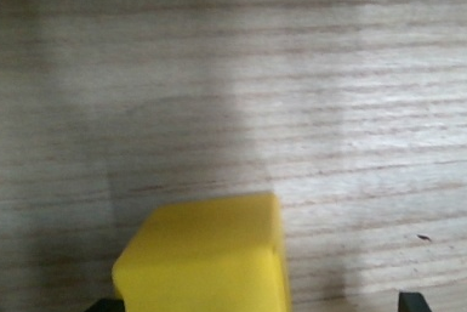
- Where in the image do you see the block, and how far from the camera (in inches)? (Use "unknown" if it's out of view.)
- (210, 294), 5.5 in
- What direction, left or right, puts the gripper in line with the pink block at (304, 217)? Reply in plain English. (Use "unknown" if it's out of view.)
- unknown
